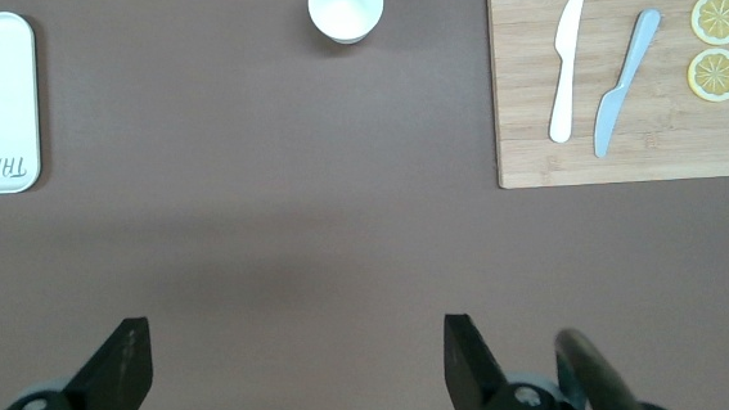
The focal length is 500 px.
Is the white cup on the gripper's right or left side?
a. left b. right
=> b.
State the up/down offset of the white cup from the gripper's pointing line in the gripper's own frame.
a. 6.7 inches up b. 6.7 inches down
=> a.
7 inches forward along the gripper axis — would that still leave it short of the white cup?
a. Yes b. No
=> a.
